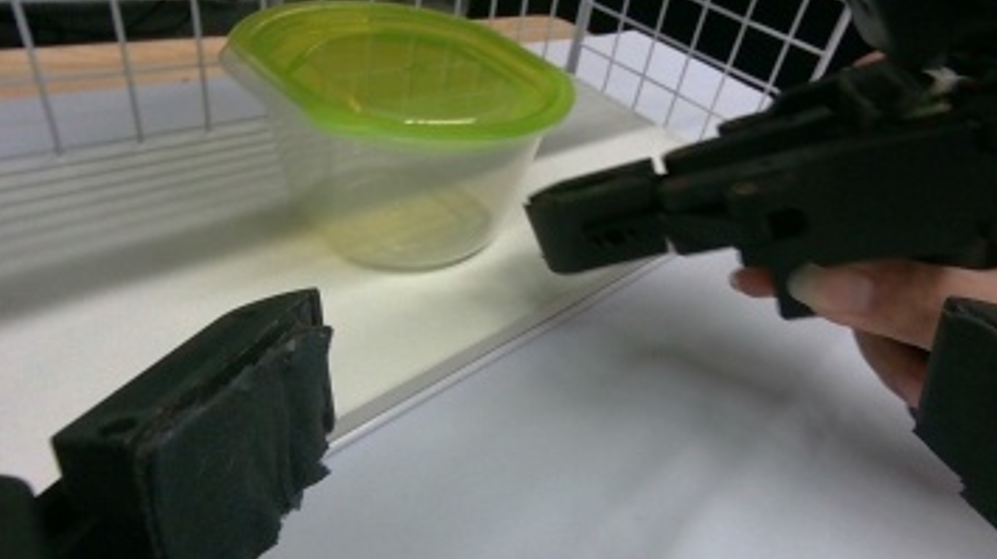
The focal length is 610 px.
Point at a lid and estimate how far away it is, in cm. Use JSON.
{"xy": [394, 71], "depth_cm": 22.5}
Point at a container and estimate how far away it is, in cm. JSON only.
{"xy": [417, 105], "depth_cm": 22.6}
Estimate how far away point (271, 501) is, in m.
0.066
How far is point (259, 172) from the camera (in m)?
0.235
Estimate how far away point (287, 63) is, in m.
0.192
